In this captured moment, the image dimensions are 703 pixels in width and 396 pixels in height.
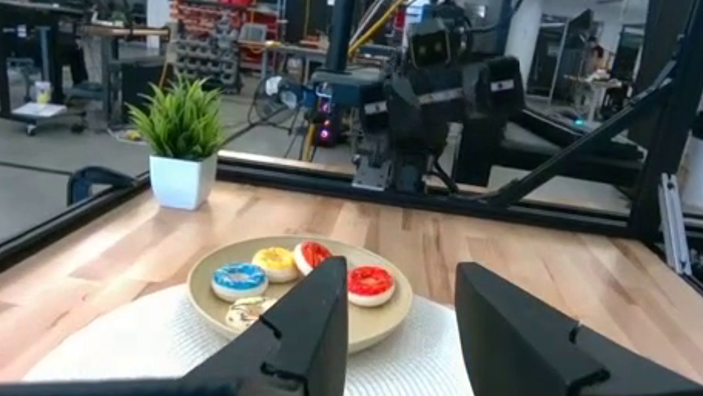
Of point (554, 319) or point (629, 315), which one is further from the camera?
point (629, 315)

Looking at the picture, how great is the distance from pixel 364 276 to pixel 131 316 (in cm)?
18.0

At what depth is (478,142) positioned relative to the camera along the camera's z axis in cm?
78.8

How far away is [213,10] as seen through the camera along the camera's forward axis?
3.92 metres

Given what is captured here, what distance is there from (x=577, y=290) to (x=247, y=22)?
3942 millimetres

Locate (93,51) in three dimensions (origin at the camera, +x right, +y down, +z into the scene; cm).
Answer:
(-191.1, -108.4, 370.7)

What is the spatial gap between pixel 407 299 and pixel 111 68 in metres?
3.74

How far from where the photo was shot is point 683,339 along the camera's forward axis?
41.4cm

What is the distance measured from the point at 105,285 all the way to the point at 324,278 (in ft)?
1.18

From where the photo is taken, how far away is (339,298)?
0.277 feet

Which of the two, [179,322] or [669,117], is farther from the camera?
[669,117]

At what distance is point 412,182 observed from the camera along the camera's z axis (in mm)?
659

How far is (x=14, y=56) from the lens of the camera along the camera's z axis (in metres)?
3.29

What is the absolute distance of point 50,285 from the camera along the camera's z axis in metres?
0.39

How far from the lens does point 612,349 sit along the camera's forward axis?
68 millimetres

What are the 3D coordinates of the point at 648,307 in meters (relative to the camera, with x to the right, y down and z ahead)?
(0.280, 0.103, 0.461)

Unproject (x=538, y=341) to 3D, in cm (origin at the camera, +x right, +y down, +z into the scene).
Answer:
(2.7, 2.0, 7.0)

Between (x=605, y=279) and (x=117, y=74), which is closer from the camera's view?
(x=605, y=279)

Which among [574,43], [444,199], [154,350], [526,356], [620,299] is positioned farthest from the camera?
[574,43]

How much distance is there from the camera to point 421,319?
0.40m

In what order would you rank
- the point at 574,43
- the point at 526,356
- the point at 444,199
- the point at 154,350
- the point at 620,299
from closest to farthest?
the point at 526,356 < the point at 154,350 < the point at 620,299 < the point at 444,199 < the point at 574,43

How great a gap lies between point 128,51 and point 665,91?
13.146 feet

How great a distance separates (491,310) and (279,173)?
0.60m
